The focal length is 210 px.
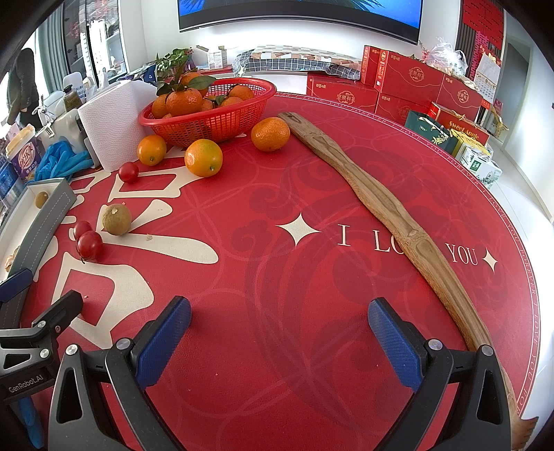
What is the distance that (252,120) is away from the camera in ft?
0.69

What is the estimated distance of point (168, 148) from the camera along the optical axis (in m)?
0.22

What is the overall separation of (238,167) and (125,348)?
6.71 inches

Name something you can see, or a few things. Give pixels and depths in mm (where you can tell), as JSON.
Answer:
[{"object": "long wooden stick", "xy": [387, 207], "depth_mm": 149}, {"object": "tomatoes", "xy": [89, 245]}]

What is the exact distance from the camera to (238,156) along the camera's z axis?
0.20m

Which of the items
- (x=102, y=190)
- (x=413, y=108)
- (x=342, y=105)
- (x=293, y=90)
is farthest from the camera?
(x=293, y=90)

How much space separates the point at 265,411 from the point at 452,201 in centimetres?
24.8

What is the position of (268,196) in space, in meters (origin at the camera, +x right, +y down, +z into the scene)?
(-0.008, -0.032, 0.165)

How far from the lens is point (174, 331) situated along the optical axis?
0.278ft

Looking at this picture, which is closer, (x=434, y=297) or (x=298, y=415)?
(x=298, y=415)

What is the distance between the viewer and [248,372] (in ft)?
0.30

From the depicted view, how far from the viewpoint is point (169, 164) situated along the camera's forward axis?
0.20 meters

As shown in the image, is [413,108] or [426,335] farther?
[413,108]

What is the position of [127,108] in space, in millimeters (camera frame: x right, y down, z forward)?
(-171, -145, 161)

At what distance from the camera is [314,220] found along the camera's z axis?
0.496 feet

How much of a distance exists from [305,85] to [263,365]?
1532 millimetres

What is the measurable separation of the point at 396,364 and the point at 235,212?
13.9 cm

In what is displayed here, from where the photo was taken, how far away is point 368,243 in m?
0.14
